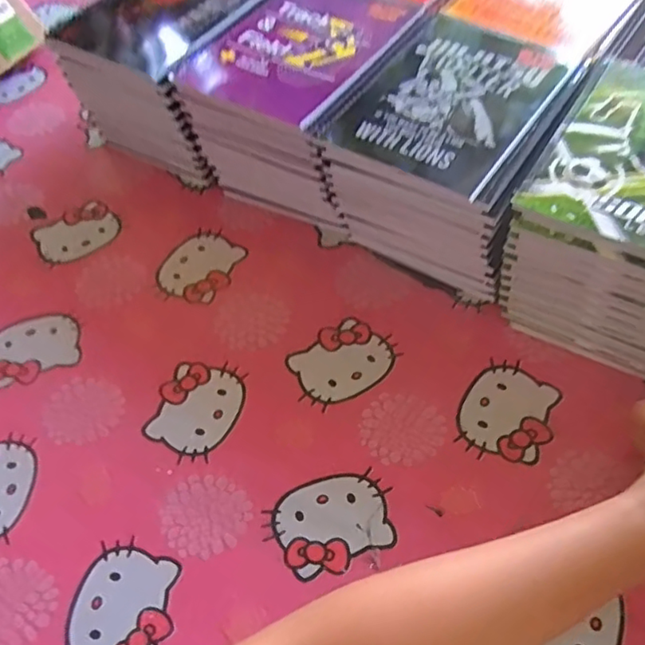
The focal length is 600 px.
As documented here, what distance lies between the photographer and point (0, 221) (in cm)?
68.2

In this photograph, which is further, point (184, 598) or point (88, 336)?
point (88, 336)

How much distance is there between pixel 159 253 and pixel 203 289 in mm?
69

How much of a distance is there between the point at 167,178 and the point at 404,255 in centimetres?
29.0

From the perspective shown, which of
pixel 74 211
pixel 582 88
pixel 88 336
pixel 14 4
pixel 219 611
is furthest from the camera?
pixel 14 4

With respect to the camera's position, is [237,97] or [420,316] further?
[237,97]

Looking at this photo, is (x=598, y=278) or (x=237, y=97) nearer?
(x=598, y=278)

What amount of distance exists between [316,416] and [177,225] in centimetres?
26.9

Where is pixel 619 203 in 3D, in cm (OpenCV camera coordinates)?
(21.3, -8.5, 42.3)

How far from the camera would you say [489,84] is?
0.527 m

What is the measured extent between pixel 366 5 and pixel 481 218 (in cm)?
27.8

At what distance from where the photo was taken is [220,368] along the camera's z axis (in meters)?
0.534

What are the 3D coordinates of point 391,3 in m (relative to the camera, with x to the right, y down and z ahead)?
(0.069, -0.302, 0.613)

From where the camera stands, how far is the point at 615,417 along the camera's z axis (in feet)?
1.440

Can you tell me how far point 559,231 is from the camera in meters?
0.429

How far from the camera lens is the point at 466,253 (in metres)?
0.503

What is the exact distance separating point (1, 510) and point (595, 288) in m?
0.479

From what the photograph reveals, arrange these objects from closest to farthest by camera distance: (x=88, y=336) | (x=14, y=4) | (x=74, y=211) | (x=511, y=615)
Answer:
(x=511, y=615)
(x=88, y=336)
(x=74, y=211)
(x=14, y=4)

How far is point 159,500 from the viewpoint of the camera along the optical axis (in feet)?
1.526

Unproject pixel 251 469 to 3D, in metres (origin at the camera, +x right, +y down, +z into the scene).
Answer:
(-0.054, 0.114, 0.468)

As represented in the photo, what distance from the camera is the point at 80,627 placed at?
1.369ft

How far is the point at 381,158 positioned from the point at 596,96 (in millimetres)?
186

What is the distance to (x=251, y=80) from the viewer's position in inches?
23.17
